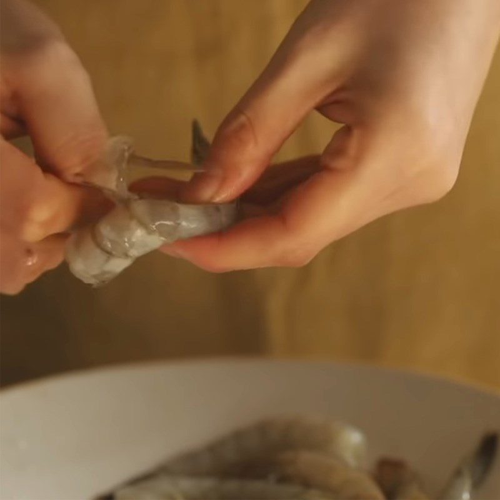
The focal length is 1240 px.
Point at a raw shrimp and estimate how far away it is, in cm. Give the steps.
Pixel: (268, 445)
Opposite edges: (161, 467), (362, 434)
Span in the image = √((362 - 161)² + (467 - 434)²) = 204 px
Actual span ≈ 7.5 cm
Depth = focal length × actual span / span in the image = 1240 × 7.5 / 204 = 45.6 cm
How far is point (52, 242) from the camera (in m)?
0.354
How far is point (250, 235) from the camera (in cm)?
32.8
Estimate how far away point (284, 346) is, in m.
0.533
